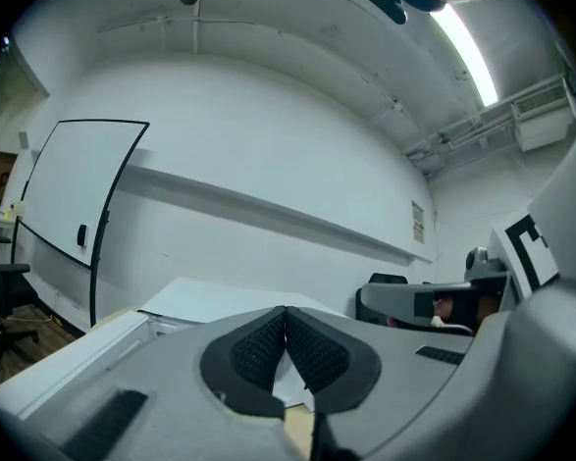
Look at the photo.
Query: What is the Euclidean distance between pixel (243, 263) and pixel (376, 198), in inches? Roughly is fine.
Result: About 54 in.
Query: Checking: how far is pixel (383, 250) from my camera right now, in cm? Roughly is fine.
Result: About 145 cm.
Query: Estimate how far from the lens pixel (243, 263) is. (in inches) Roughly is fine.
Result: About 38 in.
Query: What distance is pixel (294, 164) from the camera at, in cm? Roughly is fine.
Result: About 107 cm.
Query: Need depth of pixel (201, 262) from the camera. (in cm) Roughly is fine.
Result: About 87 cm.
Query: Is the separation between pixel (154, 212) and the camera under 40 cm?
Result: No.
